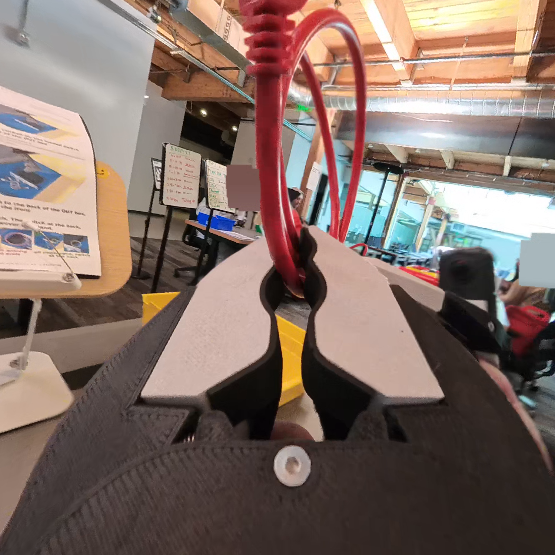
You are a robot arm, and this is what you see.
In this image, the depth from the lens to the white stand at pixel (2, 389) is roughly 420 mm.
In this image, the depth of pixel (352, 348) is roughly 74 mm.
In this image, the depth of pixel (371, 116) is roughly 4350 mm.
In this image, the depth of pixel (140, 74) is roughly 4138 mm.
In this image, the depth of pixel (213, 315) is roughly 85 mm.
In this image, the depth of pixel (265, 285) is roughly 95 mm.
